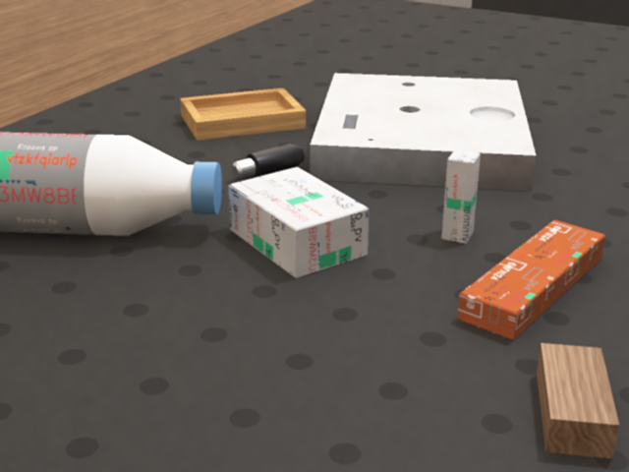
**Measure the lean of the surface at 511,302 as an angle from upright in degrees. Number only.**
90

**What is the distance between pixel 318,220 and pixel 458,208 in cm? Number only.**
8.7

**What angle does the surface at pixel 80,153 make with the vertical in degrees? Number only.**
61

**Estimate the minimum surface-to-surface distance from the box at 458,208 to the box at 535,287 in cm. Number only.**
3.8

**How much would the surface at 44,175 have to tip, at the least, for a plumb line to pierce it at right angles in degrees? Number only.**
57

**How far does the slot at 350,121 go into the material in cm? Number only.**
0.8

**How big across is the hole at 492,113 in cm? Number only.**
3.3

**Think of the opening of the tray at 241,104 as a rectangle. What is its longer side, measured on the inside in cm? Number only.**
7.2

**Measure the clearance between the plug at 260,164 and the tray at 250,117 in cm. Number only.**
6.5

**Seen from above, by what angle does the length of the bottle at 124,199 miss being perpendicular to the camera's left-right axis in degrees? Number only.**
87

